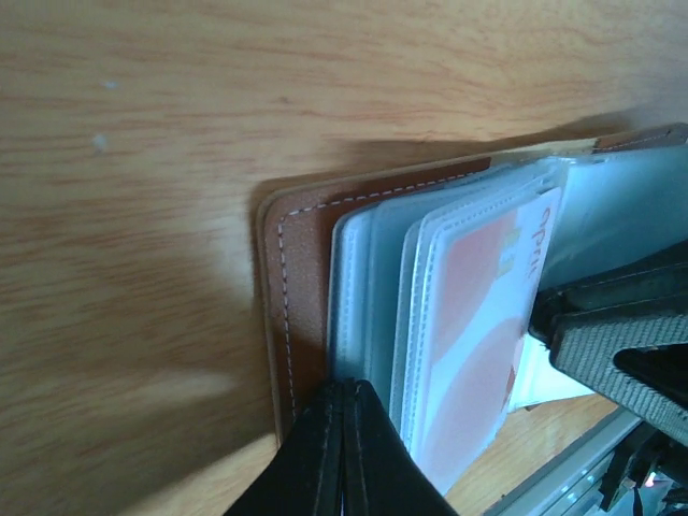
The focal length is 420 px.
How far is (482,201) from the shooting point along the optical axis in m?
0.086

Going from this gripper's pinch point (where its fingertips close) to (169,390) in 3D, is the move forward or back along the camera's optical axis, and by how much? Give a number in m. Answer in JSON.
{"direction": "back", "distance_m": 0.020}

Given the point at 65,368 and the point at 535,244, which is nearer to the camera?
the point at 65,368

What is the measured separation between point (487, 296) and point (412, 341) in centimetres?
2.5

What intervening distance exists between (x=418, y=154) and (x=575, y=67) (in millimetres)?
58

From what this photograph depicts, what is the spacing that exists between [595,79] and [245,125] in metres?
0.107

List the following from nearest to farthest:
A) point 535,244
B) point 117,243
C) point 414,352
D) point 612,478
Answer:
point 117,243 → point 414,352 → point 535,244 → point 612,478

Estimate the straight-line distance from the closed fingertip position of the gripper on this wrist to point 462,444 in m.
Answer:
0.047

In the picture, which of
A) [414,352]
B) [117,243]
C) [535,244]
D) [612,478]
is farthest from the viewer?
[612,478]

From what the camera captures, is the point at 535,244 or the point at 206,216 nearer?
the point at 206,216

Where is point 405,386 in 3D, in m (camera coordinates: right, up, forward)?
(0.014, -0.028, 0.089)

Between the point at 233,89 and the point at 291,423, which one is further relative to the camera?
the point at 291,423

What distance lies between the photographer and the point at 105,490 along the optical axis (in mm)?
75

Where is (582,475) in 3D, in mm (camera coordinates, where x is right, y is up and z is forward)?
(164, -150, 283)

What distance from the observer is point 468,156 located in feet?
0.322

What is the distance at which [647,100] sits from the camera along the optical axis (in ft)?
0.467

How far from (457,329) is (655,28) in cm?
11.6

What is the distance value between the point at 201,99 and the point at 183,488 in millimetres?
76

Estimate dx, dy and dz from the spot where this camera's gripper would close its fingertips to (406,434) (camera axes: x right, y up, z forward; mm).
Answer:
(14, -7, -1)

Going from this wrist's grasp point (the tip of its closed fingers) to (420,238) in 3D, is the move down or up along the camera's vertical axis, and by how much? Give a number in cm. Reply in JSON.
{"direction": "up", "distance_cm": 3.7}

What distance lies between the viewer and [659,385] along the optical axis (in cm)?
11.6

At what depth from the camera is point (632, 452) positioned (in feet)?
1.034

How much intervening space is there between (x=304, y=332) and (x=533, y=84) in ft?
0.269

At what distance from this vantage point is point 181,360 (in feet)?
0.243

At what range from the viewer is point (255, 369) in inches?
3.34

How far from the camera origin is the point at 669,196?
0.134m

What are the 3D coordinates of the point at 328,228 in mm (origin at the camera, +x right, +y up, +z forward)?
(-2, 5, 79)
